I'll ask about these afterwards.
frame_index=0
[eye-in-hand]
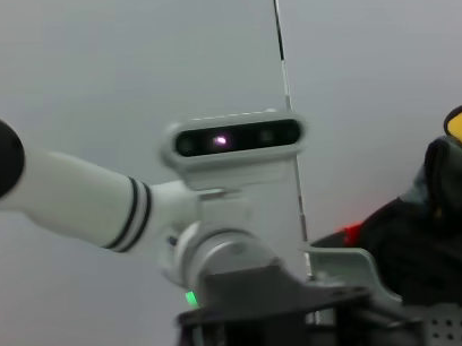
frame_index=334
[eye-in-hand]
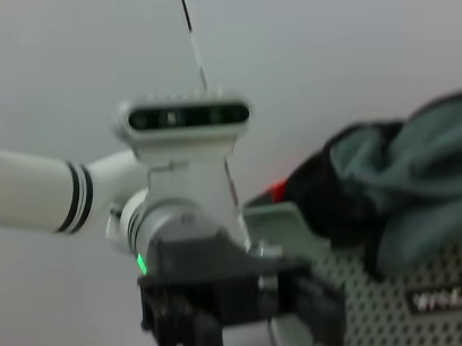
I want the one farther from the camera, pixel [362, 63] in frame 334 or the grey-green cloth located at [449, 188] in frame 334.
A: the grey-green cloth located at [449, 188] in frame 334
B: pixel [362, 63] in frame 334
B: pixel [362, 63] in frame 334
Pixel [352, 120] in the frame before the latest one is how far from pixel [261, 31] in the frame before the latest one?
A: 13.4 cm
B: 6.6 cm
A: 13.4 cm
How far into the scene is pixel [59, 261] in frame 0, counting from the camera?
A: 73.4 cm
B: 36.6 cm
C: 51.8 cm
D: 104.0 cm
A: 73.4 cm
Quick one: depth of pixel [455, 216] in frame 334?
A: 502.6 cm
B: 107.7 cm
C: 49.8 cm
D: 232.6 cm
C: 49.8 cm
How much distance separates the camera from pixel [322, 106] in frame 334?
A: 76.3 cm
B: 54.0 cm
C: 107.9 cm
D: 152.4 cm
A: 76.3 cm
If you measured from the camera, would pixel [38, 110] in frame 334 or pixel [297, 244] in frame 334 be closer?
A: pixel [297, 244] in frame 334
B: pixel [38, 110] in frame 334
A: pixel [297, 244] in frame 334
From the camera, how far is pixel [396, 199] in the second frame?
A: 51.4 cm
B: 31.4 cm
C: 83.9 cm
A: 51.4 cm
